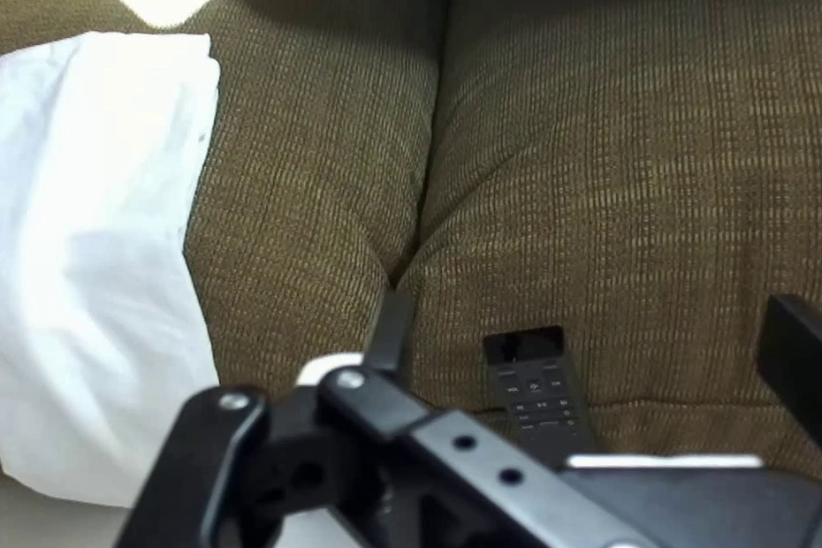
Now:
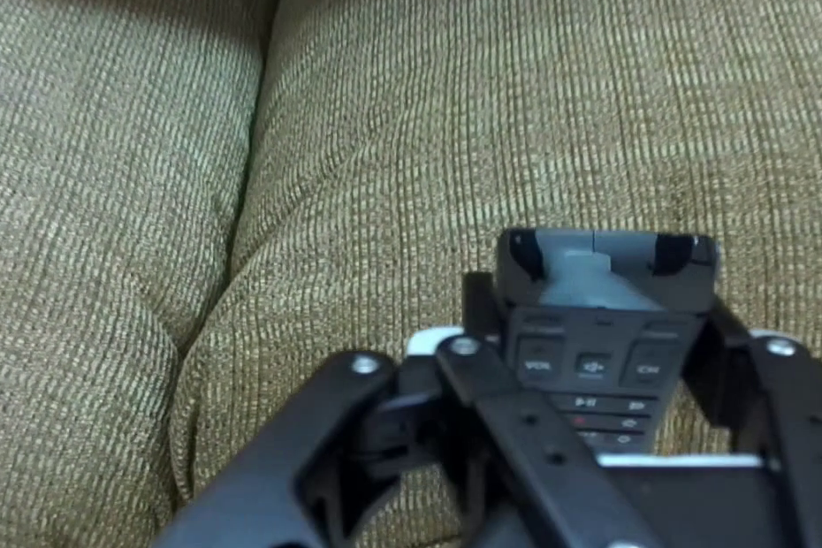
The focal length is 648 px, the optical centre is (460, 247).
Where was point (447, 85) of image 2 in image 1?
[588, 105]
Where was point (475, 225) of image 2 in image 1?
[606, 207]
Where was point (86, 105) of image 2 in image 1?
[335, 108]
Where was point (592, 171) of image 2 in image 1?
[690, 173]
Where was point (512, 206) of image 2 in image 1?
[632, 195]
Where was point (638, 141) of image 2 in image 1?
[724, 154]
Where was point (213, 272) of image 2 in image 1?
[410, 227]
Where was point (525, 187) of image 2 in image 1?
[642, 183]
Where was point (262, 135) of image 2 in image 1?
[444, 130]
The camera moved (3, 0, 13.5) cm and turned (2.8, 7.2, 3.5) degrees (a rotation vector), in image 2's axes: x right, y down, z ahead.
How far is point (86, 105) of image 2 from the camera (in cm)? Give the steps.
Match in image 1: (335, 108)
Lens distortion: small
With the camera's turn undone = (335, 108) rotated by (-2.8, -7.2, -3.5) degrees = (242, 147)
Parallax in x = 242 - 86 = 156 px
Pixels from centre = 242 - 460 = -218 px
Depth = (focal length * move right - pixels from centre * move ahead) / parallax = (648 * 3 - (-218) * 13.5) / 156 = (1944 - (-2943)) / 156 = 4887 / 156 = 31.3 cm
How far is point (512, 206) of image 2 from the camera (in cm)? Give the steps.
Match in image 1: (632, 195)
Lens distortion: small
With the camera's turn undone = (632, 195) rotated by (-2.8, -7.2, -3.5) degrees = (544, 220)
Parallax in x = 544 - 512 = 32 px
Pixels from centre = 544 - 460 = 84 px
Depth = (focal length * move right - pixels from centre * move ahead) / parallax = (648 * 3 - 84 * 13.5) / 32 = (1944 - 1134) / 32 = 810 / 32 = 25.3 cm
